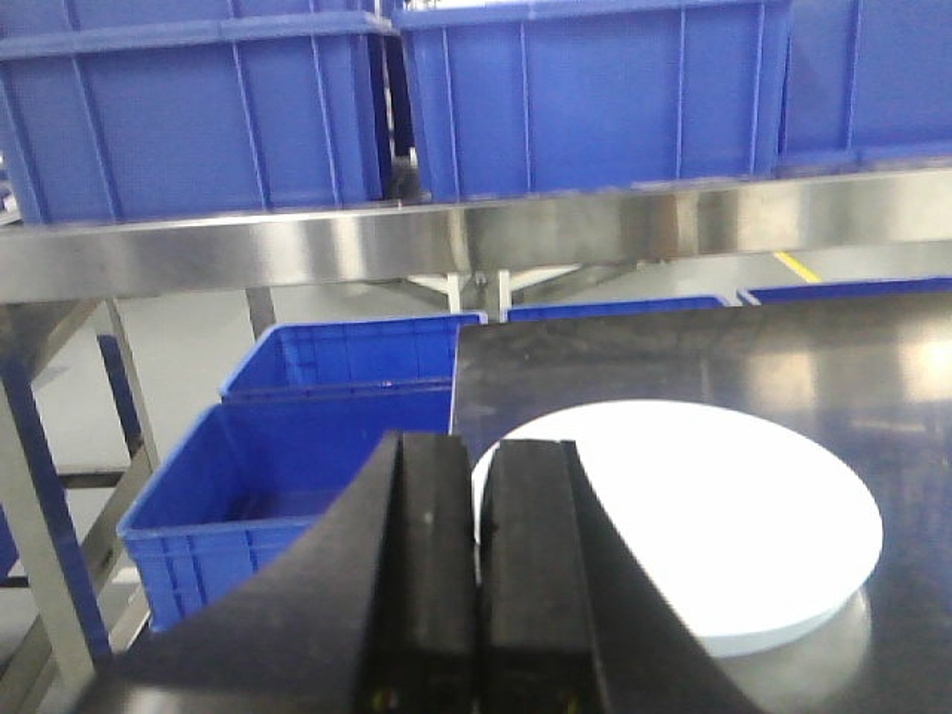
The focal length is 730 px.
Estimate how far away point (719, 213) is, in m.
0.609
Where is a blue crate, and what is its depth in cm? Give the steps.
Position in the image: (557, 95)
Opposite edges: (412, 106), (783, 81)
Apparent span = √((783 − 412)² + (106 − 81)²) = 372 px
True span ≈ 32.3 cm
Distance = focal length × true span / apparent span = 730 × 32.3 / 372 = 63.4 cm
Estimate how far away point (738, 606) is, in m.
0.299
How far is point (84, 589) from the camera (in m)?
0.836
